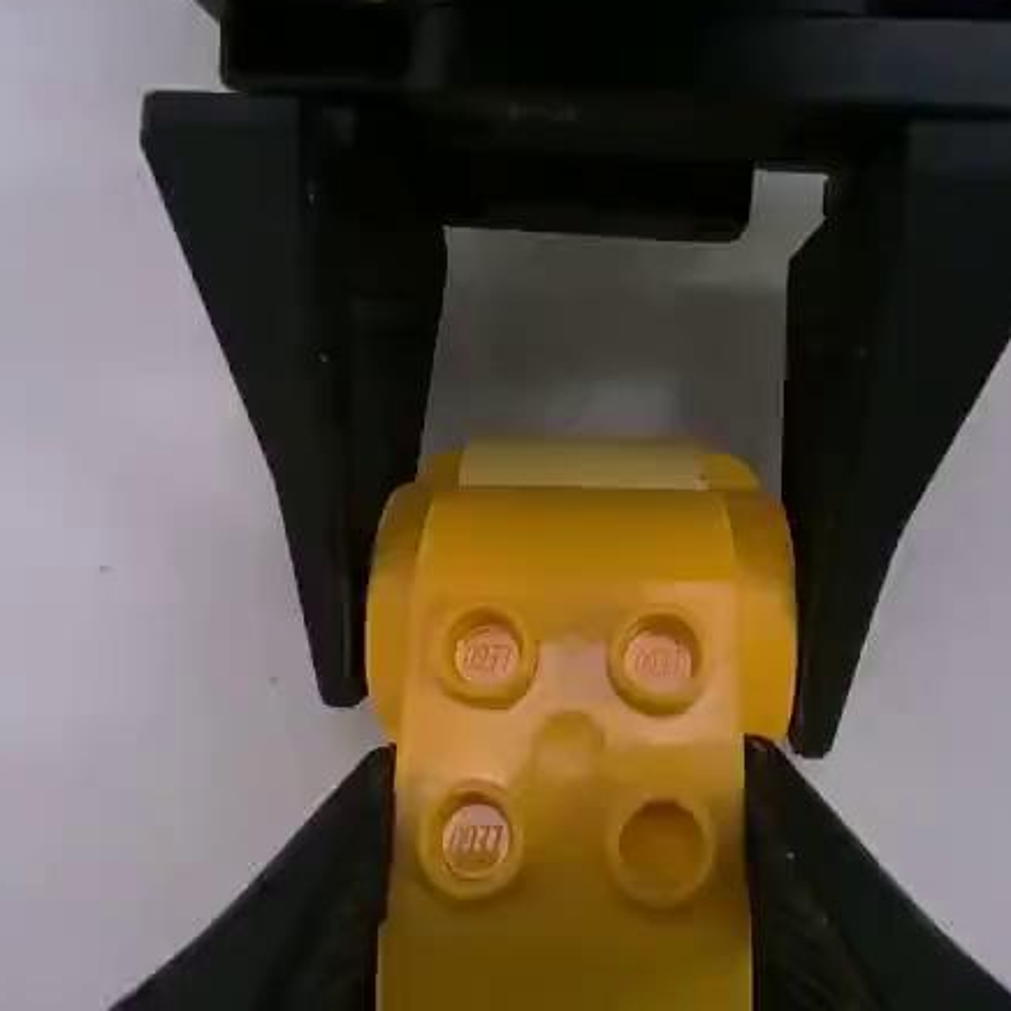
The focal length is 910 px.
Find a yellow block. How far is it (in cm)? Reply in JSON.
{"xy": [583, 641], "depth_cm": 8.6}
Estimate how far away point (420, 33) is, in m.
0.093
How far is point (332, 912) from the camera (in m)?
0.063
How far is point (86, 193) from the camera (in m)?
0.184
